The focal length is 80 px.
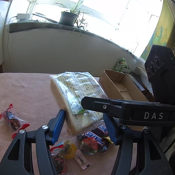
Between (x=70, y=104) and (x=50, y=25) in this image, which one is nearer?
(x=70, y=104)

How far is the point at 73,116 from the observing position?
0.10 m

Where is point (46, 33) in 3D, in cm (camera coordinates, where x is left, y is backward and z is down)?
(29.4, -45.2, -39.5)

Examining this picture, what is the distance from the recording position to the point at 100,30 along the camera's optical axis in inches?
49.62

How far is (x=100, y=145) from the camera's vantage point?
0.15 meters

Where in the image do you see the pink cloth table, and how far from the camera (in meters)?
(18, 91), 0.186 meters

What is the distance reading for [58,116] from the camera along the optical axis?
92 mm

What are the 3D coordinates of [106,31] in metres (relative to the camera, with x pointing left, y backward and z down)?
(-0.385, -1.319, -1.084)

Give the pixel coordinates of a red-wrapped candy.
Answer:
(12,119)

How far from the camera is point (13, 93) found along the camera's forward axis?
17.2cm

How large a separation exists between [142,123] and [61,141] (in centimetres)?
16.5

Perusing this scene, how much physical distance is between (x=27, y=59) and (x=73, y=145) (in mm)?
689

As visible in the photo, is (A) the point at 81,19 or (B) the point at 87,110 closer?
(B) the point at 87,110

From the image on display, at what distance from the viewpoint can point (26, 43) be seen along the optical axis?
42.7 cm

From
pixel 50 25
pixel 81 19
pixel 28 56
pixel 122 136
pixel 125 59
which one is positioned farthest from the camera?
pixel 125 59

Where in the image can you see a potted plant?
[69, 17]

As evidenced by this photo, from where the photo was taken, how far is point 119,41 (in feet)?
5.19

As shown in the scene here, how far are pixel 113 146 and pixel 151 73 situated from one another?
19.8cm

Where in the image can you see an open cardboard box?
(112, 80)

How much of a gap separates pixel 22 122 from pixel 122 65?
0.96 metres

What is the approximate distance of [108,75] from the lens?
39.8cm
